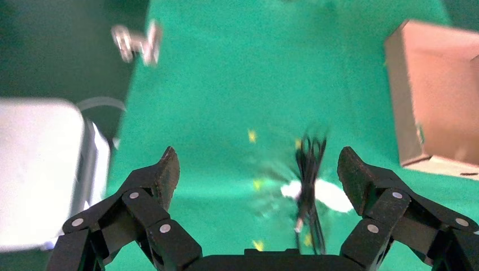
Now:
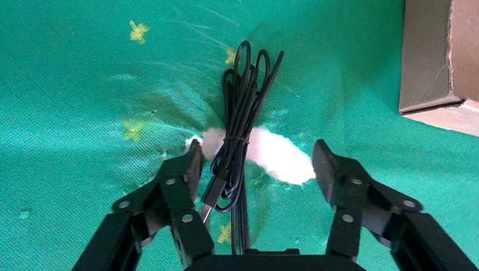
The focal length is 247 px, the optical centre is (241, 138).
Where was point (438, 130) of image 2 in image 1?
[429, 174]
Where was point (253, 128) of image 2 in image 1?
[316, 179]
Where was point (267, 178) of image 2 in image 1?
[327, 209]
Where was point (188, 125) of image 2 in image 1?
[282, 180]
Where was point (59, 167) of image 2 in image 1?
[225, 204]
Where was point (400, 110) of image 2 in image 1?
[400, 164]
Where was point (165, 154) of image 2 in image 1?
[273, 196]
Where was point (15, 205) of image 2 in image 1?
[208, 223]
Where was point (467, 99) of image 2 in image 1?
[433, 155]
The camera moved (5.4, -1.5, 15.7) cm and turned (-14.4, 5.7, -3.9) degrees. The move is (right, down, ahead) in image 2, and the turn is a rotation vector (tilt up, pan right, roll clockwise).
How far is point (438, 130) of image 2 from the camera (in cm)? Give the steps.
In image 1: (429, 174)
Lens distortion: small
Corrected for the turn = (429, 174) rotated by (14.4, -5.7, 3.9) degrees = (391, 122)
Parallax in x = 391 − 438 = -47 px
Pixels from centre = 391 − 241 = 150 px
Depth = (focal length × move right − pixels from centre × move ahead) ÷ parallax = (247 × 5.4 − 150 × 15.7) ÷ (-47) = (1333.8 − 2355) ÷ (-47) = -1021.2 ÷ (-47) = 21.7 cm
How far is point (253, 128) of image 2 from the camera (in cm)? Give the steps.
In image 1: (316, 179)
Lens distortion: small
Corrected for the turn = (316, 179) rotated by (14.4, -5.7, 3.9) degrees = (288, 120)
Parallax in x = 288 − 253 = 35 px
Pixels from centre = 288 − 241 = 47 px
Depth = (focal length × move right − pixels from centre × move ahead) ÷ parallax = (247 × 5.4 − 47 × 15.7) ÷ 35 = (1333.8 − 737.9) ÷ 35 = 595.9 ÷ 35 = 17.0 cm
